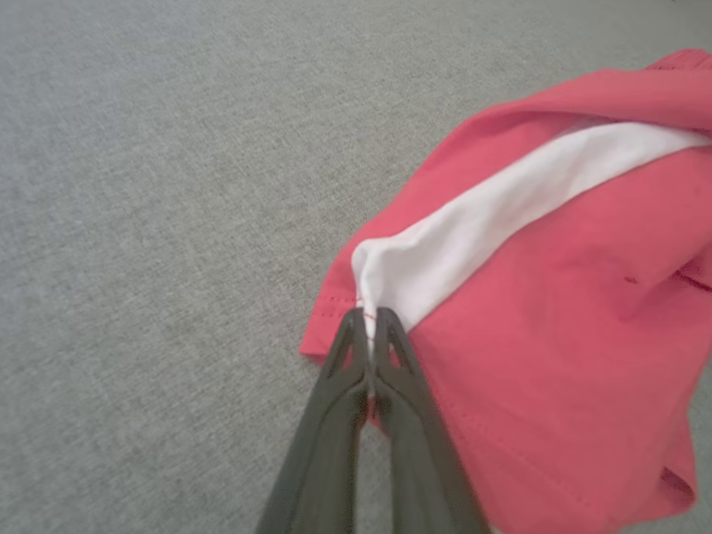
Query: Can you estimate how far the red garment at pixel (569, 354) is from the grey cushion at pixel (66, 224) (millimetres)?
Result: 163 millimeters
Query: Please tell me the depth of the red garment at pixel (569, 354) as seen from the camera. (in millimetres)
Result: 107 millimeters
Query: please estimate depth for the grey cushion at pixel (66, 224)
(in millimetres)
Result: 125 millimeters
Query: How far is it from point (375, 500) over to point (268, 353) (millimetres)?
Result: 53 millimeters
